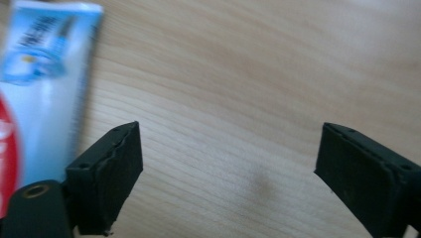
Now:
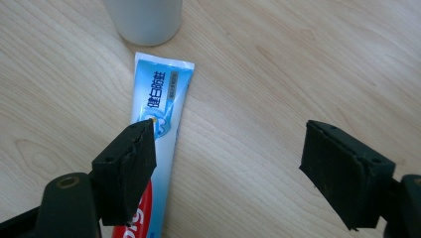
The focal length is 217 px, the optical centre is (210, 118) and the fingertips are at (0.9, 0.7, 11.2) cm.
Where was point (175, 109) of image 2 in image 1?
[71, 49]
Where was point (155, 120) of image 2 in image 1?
[35, 60]
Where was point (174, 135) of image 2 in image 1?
[74, 83]
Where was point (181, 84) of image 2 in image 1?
[81, 25]
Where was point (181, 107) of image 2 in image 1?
[85, 51]
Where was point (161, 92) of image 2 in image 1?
[47, 32]
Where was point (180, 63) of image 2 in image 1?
[80, 7]
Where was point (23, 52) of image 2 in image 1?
out of view
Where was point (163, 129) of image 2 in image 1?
[50, 71]
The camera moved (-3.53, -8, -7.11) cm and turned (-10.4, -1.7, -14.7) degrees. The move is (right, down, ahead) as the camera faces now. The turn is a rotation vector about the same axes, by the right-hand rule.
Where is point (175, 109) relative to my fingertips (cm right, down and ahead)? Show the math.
Same point in image 1: (71, 49)
Lens distortion: small
With the camera's turn undone = (71, 49) rotated by (10.4, 1.7, 14.7) degrees = (96, -32)
Parallax in y = -32 − 109 = -141 px
Pixels from centre = -32 − 118 = -150 px
Depth = (focal length × move down − pixels from centre × move ahead) ÷ parallax = (217 × (-8) − (-150) × (-7.11)) ÷ (-141) = (-1736 − 1066.5) ÷ (-141) = -2802.5 ÷ (-141) = 19.9 cm
Right of the camera = (x − centre x) × depth ÷ focal length = (175 − 210) × 19.9 ÷ 217 = -3.2 cm
Down from the camera = (y − centre y) × depth ÷ focal length = (109 − 118) × 19.9 ÷ 217 = -0.8 cm
From the fingertips = (right, down, depth) − fingertips = (-3.2, -0.8, 19.9) − (0.9, 0.7, 11.2) = (-4.1, -1.5, 8.7) cm
Is that point where the fingertips would close? no
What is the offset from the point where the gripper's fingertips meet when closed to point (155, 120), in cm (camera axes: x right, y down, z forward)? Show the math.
Same point in image 1: (35, 60)
Lens distortion: small
With the camera's turn undone = (35, 60) rotated by (10.4, 1.7, 14.7) degrees = (57, -29)
Parallax in y = -29 − 120 = -149 px
Pixels from centre = -29 − 118 = -147 px
Depth = (focal length × move down − pixels from centre × move ahead) ÷ parallax = (217 × (-8) − (-147) × (-7.11)) ÷ (-149) = (-1736 − 1045.17) ÷ (-149) = -2781.17 ÷ (-149) = 18.7 cm
Right of the camera = (x − centre x) × depth ÷ focal length = (155 − 210) × 18.7 ÷ 217 = -4.7 cm
Down from the camera = (y − centre y) × depth ÷ focal length = (120 − 118) × 18.7 ÷ 217 = 0.2 cm
From the fingertips = (right, down, depth) − fingertips = (-4.7, 0.2, 18.7) − (0.9, 0.7, 11.2) = (-5.6, -0.5, 7.5) cm
Is that point where the fingertips would close? no
